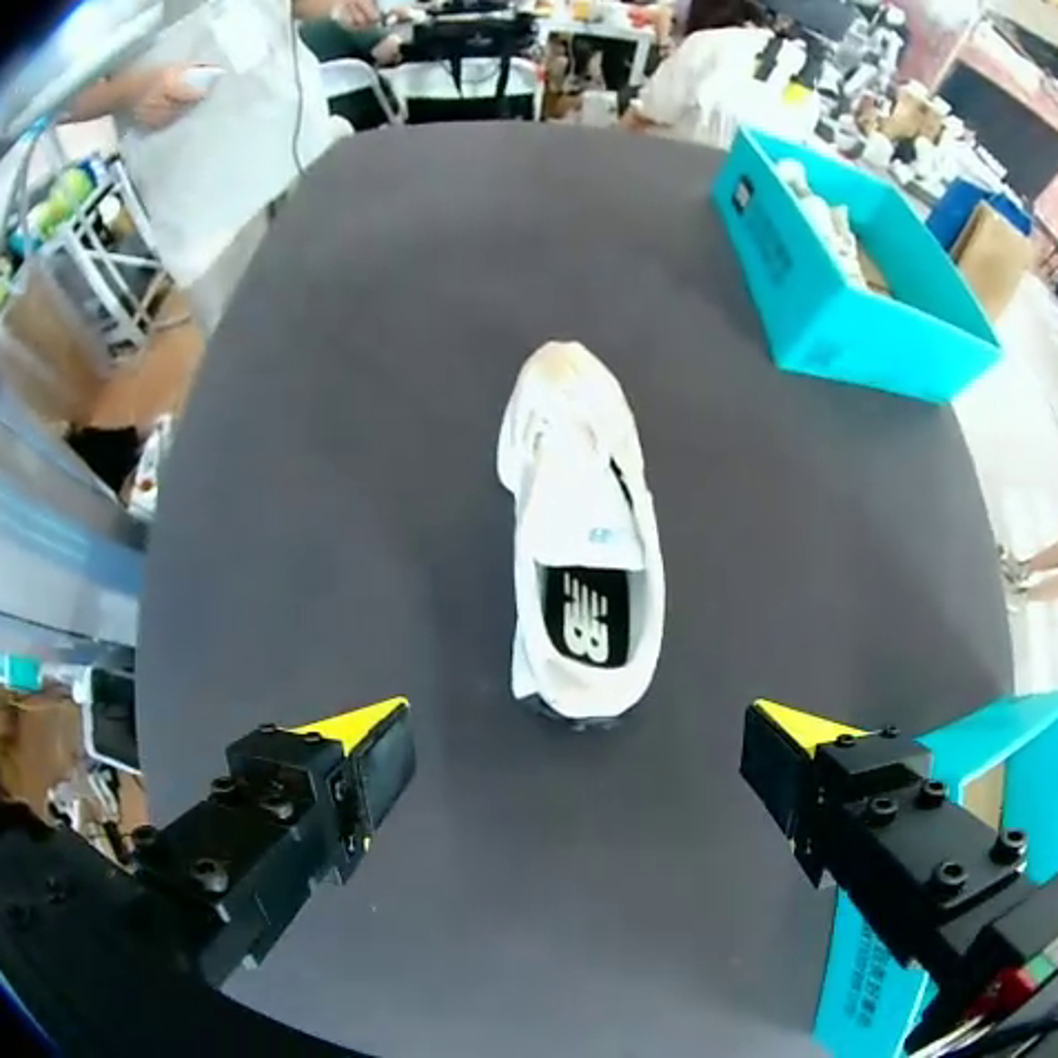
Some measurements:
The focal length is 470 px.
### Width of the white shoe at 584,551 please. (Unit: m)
0.089 metres or so.

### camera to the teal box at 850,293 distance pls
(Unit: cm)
Looks like 32.8 centimetres.

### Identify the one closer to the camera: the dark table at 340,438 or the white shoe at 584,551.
That would be the white shoe.

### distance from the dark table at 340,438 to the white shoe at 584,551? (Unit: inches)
approx 9.9 inches

